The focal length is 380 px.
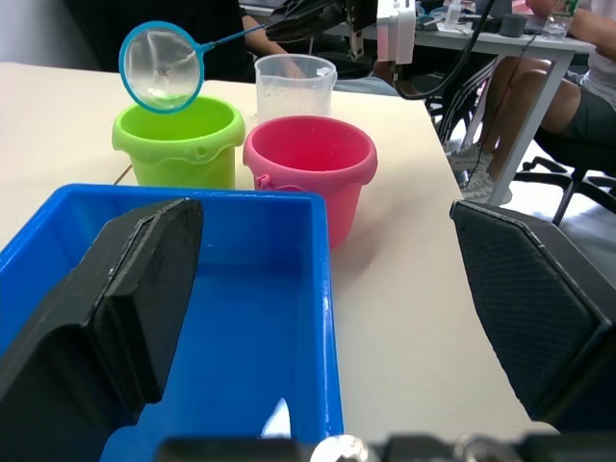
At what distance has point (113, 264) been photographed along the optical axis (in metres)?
0.06

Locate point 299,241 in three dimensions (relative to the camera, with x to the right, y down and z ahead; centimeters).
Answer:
(-0.4, 0.8, 27.5)

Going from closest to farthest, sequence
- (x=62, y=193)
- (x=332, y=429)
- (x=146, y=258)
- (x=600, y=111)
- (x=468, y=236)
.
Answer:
(x=146, y=258)
(x=468, y=236)
(x=332, y=429)
(x=62, y=193)
(x=600, y=111)

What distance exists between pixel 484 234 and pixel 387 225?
0.915ft

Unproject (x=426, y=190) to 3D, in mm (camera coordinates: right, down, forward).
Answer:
(133, -44, 408)

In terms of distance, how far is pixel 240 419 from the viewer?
19.9 cm

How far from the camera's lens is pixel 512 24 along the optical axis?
1.01 meters

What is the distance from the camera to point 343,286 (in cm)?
29.5

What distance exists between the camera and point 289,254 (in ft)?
0.93

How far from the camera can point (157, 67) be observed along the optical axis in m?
0.30

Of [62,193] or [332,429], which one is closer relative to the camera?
[332,429]

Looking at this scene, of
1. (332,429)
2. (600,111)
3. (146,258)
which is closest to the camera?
(146,258)

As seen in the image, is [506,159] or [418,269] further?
[506,159]

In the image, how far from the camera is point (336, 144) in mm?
340

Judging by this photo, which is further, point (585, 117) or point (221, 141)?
point (585, 117)

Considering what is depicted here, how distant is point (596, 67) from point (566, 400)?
1503mm

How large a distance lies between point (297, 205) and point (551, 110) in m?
1.29

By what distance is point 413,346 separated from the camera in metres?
0.25

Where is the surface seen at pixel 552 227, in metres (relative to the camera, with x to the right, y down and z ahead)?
(0.048, 0.000, 0.071)

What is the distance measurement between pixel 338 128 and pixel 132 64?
0.17 metres

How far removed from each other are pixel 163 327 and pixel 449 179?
41.5cm

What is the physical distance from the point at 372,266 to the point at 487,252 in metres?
0.24

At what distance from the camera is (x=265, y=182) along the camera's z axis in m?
0.27
